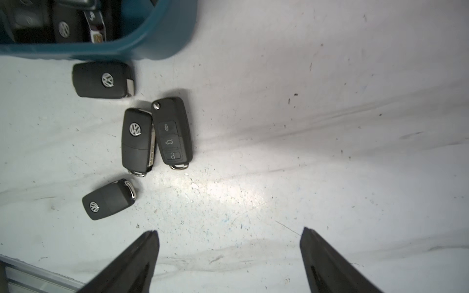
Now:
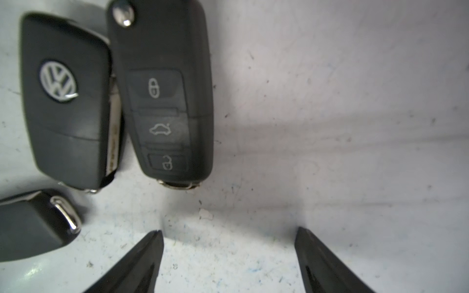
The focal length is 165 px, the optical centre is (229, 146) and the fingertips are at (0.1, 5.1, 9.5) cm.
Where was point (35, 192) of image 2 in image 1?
[117, 180]
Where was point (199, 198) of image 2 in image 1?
[190, 177]
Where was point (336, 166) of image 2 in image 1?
[250, 152]
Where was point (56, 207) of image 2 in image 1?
[126, 185]
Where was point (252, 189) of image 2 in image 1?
[214, 169]
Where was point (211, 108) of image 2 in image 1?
[189, 132]
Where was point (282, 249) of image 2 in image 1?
[237, 204]
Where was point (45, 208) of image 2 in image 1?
[122, 185]
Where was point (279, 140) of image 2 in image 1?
[221, 143]
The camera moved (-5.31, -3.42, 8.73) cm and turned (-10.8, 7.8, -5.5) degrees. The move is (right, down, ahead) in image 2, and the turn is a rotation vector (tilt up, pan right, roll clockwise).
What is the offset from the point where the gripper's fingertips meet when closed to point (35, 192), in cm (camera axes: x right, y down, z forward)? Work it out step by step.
Same point in image 1: (117, 180)
Lens distortion: small
Without the rotation = (117, 180) rotated by (10.8, -7.8, 5.5) degrees = (81, 137)
Parallax in y = 137 - 192 = -55 px
Pixels from centre = 137 - 146 = -9 px
Depth = (focal length * move down - pixels from centre * move ahead) / parallax = (165 * (-3.42) - (-9) * 8.73) / (-55) = (-564.3 - (-78.57)) / (-55) = -485.73 / (-55) = 8.8 cm
Right of the camera ≈ -10.5 cm
Down from the camera ≈ 2.3 cm
From the fingertips = (right, down, depth) - fingertips = (-10.5, 2.3, 8.8) - (0.1, 5.1, 9.5) = (-10.6, -2.8, -0.7) cm
Is that point where the fingertips would close? no
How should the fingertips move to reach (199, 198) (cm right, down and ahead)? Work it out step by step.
Same point in image 1: (190, 177)
Lens distortion: small
Without the rotation = (190, 177) rotated by (10.8, -7.8, 5.5) degrees = (165, 141)
Parallax in y = 141 - 198 = -57 px
Pixels from centre = 141 - 146 = -5 px
Depth = (focal length * move down - pixels from centre * move ahead) / parallax = (165 * (-3.42) - (-5) * 8.73) / (-57) = (-564.3 - (-43.65)) / (-57) = -520.65 / (-57) = 9.1 cm
Right of the camera ≈ -1.7 cm
Down from the camera ≈ 2.7 cm
From the fingertips = (right, down, depth) - fingertips = (-1.7, 2.7, 9.1) - (0.1, 5.1, 9.5) = (-1.8, -2.4, -0.4) cm
Is that point where the fingertips would close? no
